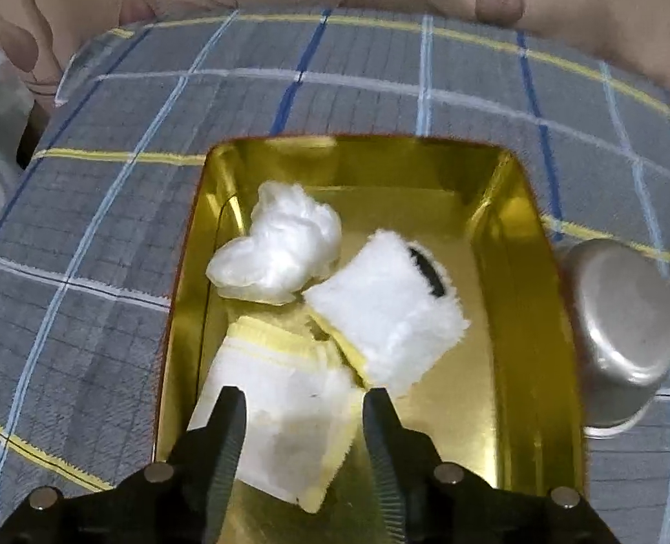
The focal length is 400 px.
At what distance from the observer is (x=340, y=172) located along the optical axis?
23.1 centimetres

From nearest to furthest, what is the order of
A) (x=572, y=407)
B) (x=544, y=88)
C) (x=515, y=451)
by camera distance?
1. (x=572, y=407)
2. (x=515, y=451)
3. (x=544, y=88)

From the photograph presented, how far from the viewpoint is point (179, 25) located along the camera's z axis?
0.368 metres

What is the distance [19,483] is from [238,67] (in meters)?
0.365

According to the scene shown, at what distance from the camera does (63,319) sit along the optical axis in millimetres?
203

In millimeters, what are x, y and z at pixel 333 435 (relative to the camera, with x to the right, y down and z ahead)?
(0, 68, 155)

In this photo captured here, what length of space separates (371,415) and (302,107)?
248 millimetres

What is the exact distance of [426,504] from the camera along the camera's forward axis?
7.1 centimetres

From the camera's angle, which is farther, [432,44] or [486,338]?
[432,44]

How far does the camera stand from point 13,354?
7.45 inches

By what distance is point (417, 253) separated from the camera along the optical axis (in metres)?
0.191

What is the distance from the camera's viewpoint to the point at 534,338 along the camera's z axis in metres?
0.178

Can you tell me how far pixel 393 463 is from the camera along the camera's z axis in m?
0.084

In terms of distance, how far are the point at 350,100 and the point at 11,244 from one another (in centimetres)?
28.9

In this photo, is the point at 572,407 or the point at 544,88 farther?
the point at 544,88

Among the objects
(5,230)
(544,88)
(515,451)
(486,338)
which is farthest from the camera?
(544,88)

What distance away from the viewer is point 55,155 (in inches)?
10.68

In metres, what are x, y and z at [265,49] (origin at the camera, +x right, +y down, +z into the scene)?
(-0.062, -0.213, 0.330)

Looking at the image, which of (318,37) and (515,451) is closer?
(515,451)

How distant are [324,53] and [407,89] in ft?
0.287

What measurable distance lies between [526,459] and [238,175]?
0.716 feet

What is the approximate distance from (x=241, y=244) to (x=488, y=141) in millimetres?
205

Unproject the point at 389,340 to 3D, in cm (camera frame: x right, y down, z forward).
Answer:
(2.3, 2.8, 15.9)
